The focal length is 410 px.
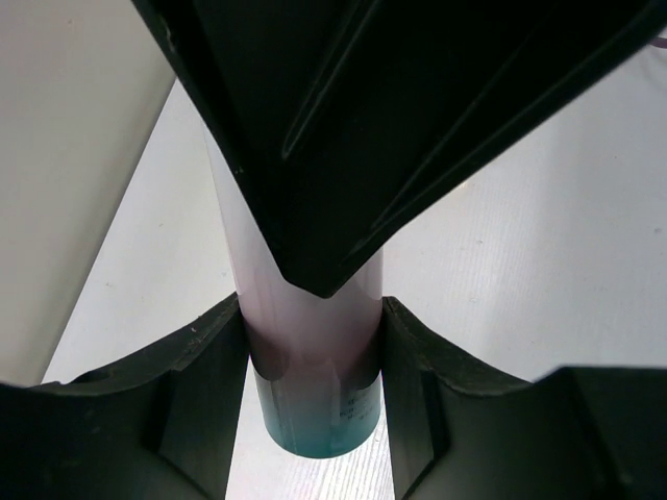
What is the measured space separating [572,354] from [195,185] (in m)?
0.448

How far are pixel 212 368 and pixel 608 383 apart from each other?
8.5 cm

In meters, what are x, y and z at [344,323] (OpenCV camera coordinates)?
(0.004, 0.017, 0.106)

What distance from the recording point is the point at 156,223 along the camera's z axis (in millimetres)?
525

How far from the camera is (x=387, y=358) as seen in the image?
0.122 m

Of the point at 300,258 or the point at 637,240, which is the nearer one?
the point at 300,258

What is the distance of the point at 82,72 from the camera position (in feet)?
1.736

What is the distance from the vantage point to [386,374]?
12.5cm

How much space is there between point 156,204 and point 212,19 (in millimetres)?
529

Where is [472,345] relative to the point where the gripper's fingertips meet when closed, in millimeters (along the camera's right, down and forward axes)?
(124, 57, 187)

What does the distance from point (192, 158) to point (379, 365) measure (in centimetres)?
48.7

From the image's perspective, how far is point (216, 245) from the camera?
1.558 ft

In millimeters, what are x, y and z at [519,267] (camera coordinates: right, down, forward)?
(161, 9, 343)

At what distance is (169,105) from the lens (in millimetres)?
600

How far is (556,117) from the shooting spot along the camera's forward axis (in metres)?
0.374

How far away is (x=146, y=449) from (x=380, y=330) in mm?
74

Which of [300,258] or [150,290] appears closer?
[300,258]

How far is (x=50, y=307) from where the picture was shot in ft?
1.771

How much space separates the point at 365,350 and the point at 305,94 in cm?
7.7

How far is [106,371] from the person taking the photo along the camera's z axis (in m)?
0.078

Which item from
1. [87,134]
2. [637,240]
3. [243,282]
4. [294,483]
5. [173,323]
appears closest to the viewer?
[243,282]

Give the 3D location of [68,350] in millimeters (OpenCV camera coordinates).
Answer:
(-330, 119, 510)

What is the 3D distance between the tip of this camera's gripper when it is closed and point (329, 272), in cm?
6.7

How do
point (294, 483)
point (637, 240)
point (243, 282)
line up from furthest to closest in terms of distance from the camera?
1. point (294, 483)
2. point (637, 240)
3. point (243, 282)

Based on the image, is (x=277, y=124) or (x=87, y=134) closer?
(x=277, y=124)

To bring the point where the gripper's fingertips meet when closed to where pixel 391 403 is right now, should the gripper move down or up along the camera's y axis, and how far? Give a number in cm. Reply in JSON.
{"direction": "down", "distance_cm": 2.5}

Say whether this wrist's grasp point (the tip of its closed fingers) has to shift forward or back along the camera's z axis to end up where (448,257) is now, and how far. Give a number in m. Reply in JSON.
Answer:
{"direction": "forward", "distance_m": 0.219}
